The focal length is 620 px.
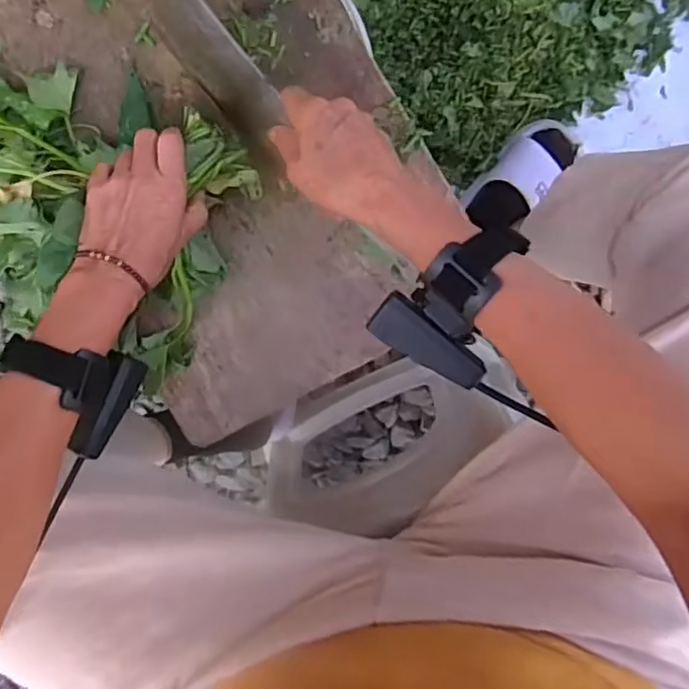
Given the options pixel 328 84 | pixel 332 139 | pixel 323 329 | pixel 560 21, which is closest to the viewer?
pixel 332 139

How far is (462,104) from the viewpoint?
2.345ft

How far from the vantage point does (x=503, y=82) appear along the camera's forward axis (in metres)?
0.696

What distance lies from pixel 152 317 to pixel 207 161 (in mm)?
153

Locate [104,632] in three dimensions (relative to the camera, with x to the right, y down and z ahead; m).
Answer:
(-0.165, 0.183, 0.455)

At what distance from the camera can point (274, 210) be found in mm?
493

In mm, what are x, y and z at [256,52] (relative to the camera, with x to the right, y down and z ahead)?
(-72, -239, 456)

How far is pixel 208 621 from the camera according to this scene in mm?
471

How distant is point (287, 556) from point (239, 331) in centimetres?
17.0

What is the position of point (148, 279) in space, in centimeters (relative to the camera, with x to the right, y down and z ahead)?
(-13.8, -4.9, 41.5)

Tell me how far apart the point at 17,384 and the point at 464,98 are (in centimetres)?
58.2

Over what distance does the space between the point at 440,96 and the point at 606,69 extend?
19.4 cm

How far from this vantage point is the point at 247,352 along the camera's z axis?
1.743 ft

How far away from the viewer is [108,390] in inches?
16.36

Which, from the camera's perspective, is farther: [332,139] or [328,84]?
[328,84]

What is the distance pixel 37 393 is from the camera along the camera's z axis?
363 mm

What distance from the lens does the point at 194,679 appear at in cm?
46.6

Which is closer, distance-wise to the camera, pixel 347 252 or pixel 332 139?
pixel 332 139

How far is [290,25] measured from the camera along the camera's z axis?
1.484 ft

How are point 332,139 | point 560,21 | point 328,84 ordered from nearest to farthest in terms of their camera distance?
1. point 332,139
2. point 328,84
3. point 560,21

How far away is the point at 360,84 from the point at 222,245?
174mm

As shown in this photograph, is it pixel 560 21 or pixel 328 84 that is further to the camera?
pixel 560 21

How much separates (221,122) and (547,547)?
381 mm
